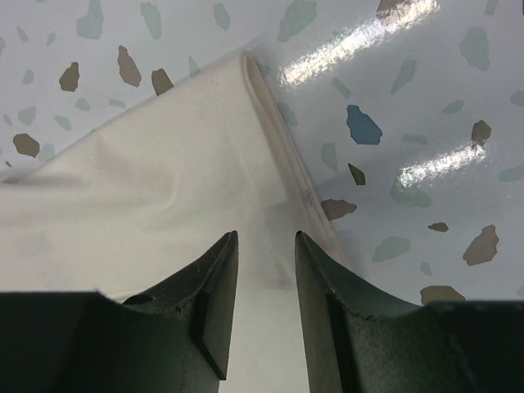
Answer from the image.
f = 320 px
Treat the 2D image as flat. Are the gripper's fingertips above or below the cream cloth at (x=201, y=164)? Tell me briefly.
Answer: In the 2D image, the gripper's fingertips are below the cream cloth at (x=201, y=164).
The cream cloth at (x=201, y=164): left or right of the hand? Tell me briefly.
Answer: I'm going with left.
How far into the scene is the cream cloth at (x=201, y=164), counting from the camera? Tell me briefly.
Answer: The cream cloth at (x=201, y=164) sits about 17.5 centimetres away.
